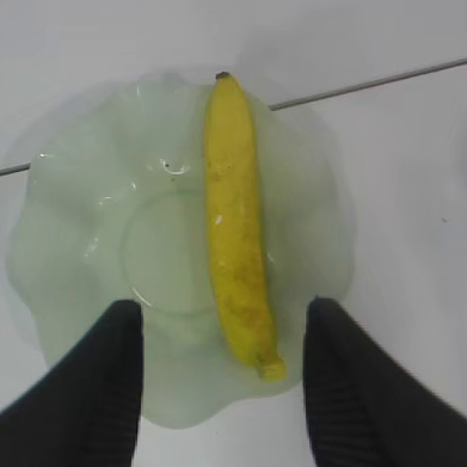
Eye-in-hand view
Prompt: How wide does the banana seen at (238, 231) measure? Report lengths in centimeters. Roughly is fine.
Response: Around 4 cm.

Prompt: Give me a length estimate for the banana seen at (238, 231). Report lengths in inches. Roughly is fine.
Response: Around 8 in.

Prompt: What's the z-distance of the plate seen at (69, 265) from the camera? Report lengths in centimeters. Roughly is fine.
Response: Around 39 cm.

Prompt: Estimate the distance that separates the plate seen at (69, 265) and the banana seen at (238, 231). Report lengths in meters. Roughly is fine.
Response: Around 0.12 m.

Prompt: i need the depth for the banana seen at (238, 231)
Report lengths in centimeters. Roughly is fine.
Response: Around 39 cm.

